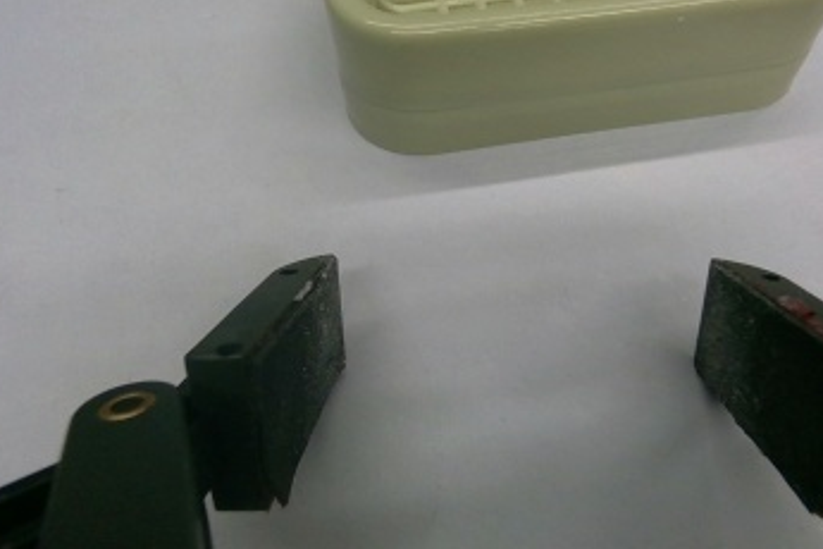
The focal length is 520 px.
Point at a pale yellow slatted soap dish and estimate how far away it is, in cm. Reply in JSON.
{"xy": [490, 60], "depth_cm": 10.9}
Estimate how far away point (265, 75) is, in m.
0.14
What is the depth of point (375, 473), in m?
0.09
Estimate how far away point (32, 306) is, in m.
0.11
